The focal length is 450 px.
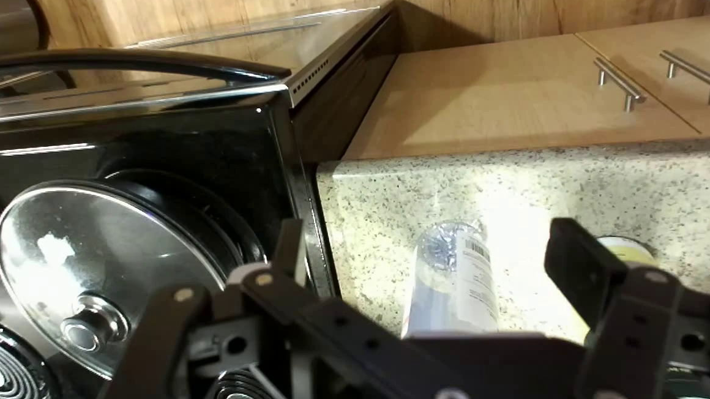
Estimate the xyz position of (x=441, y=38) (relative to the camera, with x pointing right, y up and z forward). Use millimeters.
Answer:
(228, 426, 1186)

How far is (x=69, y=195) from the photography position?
0.387 meters

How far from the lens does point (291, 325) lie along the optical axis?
0.095 meters

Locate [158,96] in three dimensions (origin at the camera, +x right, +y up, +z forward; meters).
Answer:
(-0.210, 0.110, 0.476)

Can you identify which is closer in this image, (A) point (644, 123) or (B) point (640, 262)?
(B) point (640, 262)

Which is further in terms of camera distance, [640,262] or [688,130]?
[688,130]

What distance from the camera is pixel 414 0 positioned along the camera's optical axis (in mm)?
1156

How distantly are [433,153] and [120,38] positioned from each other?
1.254 meters

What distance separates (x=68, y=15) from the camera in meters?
1.379

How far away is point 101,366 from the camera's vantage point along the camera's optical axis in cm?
51.0

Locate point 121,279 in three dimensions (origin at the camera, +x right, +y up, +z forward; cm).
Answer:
(-21.7, -7.4, 41.3)

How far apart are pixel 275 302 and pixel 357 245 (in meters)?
0.407

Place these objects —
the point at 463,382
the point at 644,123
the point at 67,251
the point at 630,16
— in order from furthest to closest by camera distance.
the point at 630,16
the point at 644,123
the point at 67,251
the point at 463,382

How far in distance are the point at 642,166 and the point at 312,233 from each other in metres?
0.316

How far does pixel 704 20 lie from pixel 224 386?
3.694 feet

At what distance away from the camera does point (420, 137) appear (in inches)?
23.58

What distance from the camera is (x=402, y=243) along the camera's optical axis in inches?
19.57

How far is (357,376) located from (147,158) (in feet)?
1.420

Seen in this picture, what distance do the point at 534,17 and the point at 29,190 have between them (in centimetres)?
112.5

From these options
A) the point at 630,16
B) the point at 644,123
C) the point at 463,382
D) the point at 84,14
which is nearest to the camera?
the point at 463,382

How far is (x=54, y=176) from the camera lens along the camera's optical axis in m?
0.492

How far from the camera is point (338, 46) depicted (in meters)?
0.627
